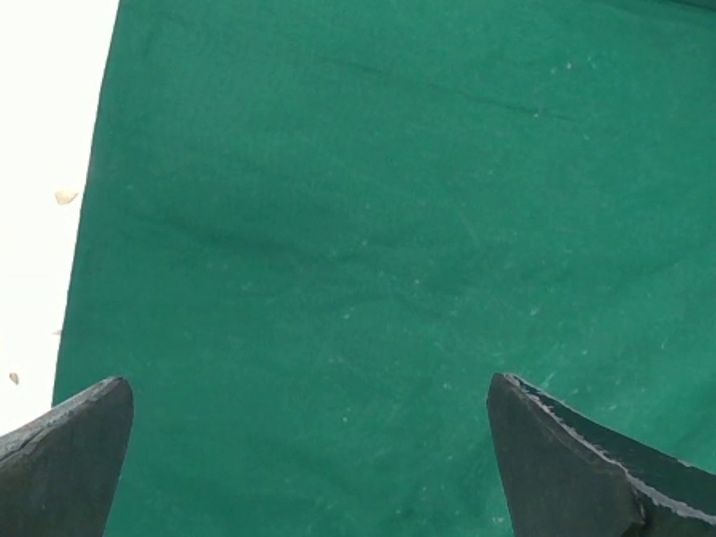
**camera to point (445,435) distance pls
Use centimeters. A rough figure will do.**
about 30 centimeters

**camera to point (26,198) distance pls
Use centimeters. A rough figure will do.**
about 26 centimeters

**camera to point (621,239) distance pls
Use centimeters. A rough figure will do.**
about 32 centimeters

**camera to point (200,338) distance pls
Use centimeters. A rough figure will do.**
about 27 centimeters

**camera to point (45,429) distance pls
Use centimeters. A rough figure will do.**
about 11 centimeters

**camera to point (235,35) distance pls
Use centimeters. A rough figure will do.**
about 28 centimeters

